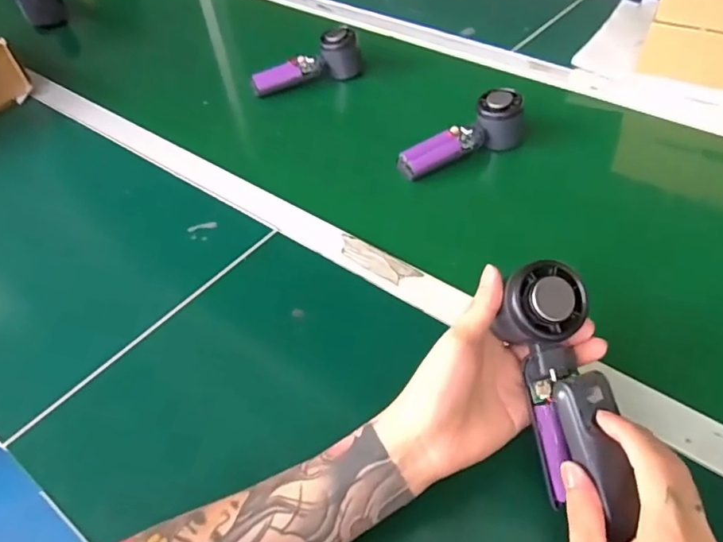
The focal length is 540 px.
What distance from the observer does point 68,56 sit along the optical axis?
103.2 cm

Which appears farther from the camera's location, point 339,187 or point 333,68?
point 339,187

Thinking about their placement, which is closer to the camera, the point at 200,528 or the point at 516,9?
the point at 200,528

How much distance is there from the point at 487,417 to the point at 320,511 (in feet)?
0.406

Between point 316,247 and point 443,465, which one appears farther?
point 316,247

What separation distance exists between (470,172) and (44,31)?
0.794m

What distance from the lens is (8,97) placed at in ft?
2.625

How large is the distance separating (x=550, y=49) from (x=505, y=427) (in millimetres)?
712

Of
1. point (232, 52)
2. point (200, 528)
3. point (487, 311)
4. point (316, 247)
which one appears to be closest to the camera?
point (200, 528)

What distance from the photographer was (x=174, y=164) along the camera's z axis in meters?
0.684

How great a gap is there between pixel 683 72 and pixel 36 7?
1015mm

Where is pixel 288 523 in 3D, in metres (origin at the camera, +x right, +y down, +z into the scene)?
(-0.042, 0.150, 0.318)

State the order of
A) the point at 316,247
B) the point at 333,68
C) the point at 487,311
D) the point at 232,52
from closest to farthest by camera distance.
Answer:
the point at 487,311 < the point at 316,247 < the point at 333,68 < the point at 232,52

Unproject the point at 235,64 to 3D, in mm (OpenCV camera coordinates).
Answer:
(-272, -454, 1240)

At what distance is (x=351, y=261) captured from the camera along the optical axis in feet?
1.767

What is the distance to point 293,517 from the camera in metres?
0.319

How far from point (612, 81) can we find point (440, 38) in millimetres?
279

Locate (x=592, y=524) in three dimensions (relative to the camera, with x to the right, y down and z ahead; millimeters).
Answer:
(135, 147, 295)

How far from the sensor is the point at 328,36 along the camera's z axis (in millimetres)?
776

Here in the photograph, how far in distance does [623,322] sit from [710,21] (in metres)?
0.480

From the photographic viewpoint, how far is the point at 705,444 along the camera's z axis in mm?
375

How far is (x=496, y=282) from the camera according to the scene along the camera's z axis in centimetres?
35.7

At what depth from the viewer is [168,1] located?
2121mm
